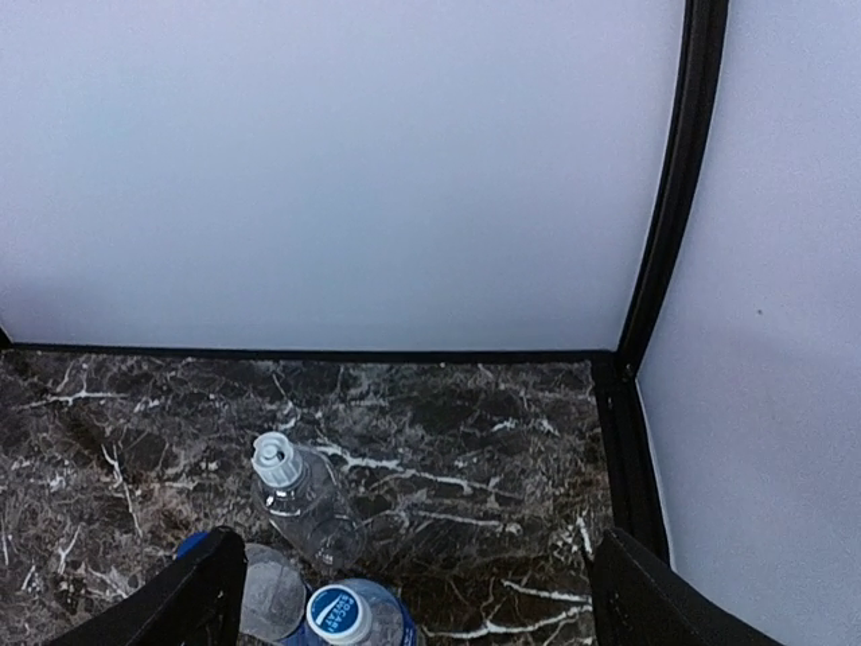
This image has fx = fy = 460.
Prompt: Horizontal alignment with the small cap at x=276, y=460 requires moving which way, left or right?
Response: left

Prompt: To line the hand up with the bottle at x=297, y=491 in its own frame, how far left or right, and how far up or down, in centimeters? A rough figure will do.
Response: 9 centimeters to the left, 16 centimeters down

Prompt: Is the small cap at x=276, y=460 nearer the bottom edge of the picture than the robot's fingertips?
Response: no

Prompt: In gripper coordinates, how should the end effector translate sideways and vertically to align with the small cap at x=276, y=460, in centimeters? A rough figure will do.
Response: 10 centimeters to the left, 12 centimeters down

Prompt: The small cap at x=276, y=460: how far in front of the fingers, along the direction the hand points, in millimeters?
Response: 161 millimeters

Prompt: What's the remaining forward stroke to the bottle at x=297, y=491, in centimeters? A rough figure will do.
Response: 17 centimeters

